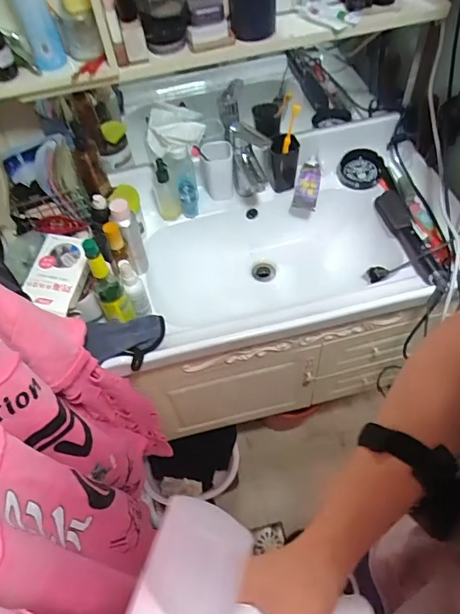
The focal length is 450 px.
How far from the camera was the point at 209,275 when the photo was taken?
1161 millimetres

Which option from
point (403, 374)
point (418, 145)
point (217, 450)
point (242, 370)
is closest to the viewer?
point (403, 374)

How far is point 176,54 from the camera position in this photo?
32.01 inches

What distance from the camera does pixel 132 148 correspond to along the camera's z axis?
1.146m

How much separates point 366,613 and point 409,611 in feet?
0.138

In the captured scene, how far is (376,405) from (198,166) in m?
1.025

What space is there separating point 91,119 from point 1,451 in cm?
85.2

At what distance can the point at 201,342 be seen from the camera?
32.17 inches

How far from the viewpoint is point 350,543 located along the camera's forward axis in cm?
35.7

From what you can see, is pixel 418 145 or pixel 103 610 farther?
pixel 418 145

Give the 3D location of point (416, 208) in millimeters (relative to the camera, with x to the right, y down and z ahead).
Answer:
(422, -222, 1017)

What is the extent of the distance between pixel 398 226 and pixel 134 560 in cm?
83.8

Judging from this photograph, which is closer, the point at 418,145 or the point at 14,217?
the point at 14,217

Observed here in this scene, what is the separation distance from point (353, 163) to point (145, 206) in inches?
20.88

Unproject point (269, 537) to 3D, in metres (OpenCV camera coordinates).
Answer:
(0.120, 0.702, 1.370)

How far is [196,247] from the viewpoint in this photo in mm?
1120

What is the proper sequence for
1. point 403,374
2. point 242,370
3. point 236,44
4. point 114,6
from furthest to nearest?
point 242,370 → point 236,44 → point 114,6 → point 403,374

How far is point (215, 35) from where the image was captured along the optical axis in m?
0.798

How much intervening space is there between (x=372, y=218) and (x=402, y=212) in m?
0.143

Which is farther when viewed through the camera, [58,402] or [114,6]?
[114,6]

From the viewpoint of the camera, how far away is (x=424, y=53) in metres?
1.028

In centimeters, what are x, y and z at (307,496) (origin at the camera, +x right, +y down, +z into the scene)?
(25.1, 61.0, 145.0)

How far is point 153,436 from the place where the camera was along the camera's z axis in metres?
1.053
